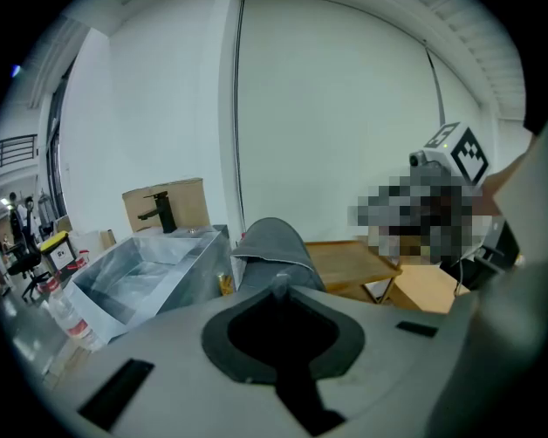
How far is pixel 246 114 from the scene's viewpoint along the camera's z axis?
1.852 feet

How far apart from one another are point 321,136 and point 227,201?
23.08 inches

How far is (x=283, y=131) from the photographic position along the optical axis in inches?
23.69

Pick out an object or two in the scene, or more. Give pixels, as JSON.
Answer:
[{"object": "slipper", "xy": [273, 249]}]

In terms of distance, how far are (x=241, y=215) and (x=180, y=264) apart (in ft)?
1.473

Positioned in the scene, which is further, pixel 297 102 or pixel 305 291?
pixel 297 102

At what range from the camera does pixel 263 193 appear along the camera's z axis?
701 mm

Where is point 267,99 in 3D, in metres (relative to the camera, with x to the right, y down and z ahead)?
(-0.036, -0.621, 0.541)

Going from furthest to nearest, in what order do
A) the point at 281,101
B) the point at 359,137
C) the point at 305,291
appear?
1. the point at 359,137
2. the point at 281,101
3. the point at 305,291

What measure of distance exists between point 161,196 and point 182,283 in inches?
15.40

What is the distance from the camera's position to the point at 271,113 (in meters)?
0.569

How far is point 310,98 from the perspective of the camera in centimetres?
54.1

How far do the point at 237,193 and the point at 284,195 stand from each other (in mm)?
248

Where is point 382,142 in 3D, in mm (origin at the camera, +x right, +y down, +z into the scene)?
(682, -482, 617)

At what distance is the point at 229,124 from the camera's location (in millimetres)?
548

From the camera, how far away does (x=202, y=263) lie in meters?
0.340

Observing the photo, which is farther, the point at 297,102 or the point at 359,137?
the point at 359,137

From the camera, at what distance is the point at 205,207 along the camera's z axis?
1.784 feet
